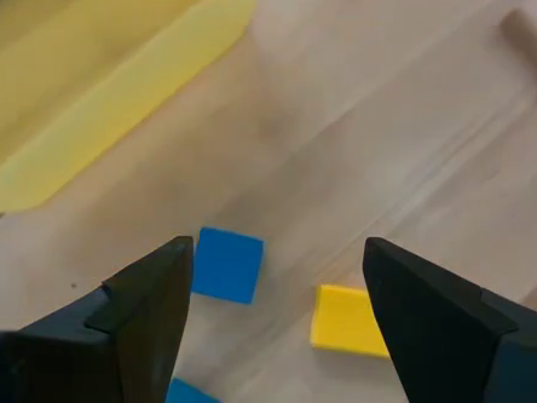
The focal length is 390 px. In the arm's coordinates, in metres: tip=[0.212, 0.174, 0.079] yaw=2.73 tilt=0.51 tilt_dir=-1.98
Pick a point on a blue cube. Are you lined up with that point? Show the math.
Blue cube: at (227, 264)
Where the gripper would land: (271, 254)
Offset right in the picture ≈ -0.022 m
Offset up in the picture ≈ -0.005 m
Picture right, in the arm's axes = (cos(yaw), sin(yaw)) = (cos(2.73), sin(2.73)) = (-0.916, 0.400)
Picture up, in the arm's axes = (-sin(yaw), cos(yaw)) = (-0.400, -0.916)
Move = offset right * picture right + offset up * picture up = -0.022 * (-0.916, 0.400) + (-0.005) * (-0.400, -0.916) = (0.022, -0.004) m
Goal = tip + move = (0.212, 0.174) + (0.022, -0.004) = (0.234, 0.170) m
Length of the move = sqrt(0.022^2 + (-0.004)^2) = 0.022 m
Lined up (within 0.02 m)? 0.022 >= 0.02, so no
